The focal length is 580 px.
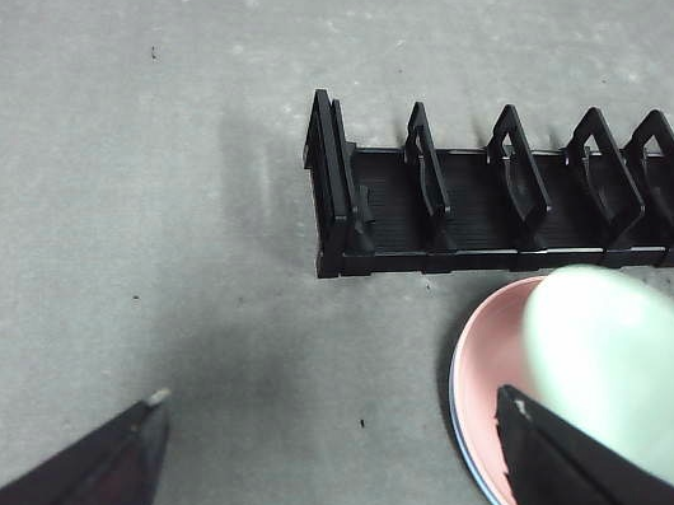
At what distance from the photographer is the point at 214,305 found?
1.344 feet

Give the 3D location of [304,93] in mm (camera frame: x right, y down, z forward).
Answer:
(-30, -146, 534)

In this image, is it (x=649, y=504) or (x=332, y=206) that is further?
(x=332, y=206)

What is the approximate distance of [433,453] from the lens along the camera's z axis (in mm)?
382

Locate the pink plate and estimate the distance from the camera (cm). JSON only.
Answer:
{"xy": [490, 358], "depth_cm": 40.9}

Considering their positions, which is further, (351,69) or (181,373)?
(351,69)

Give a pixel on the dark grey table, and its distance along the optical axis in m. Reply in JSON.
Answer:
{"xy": [110, 191], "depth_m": 0.445}

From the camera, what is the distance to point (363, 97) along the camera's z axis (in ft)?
1.787

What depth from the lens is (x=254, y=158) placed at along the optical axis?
486 mm

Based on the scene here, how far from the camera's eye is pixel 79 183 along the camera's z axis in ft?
1.455

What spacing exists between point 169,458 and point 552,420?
0.302 m

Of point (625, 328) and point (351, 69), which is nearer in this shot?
point (625, 328)

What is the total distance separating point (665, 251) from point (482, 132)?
0.612 ft

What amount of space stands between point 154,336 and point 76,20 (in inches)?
12.72

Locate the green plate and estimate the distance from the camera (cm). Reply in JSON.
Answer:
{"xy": [630, 369], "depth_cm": 38.9}

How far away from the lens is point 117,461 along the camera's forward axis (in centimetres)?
9.7

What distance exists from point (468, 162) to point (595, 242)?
0.124 m

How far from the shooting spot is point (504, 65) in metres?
0.603

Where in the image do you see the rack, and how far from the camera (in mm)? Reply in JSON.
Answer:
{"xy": [515, 205], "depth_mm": 468}

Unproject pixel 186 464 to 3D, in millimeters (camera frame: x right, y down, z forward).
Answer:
(-92, 130, 352)

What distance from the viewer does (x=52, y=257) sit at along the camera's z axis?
408 millimetres
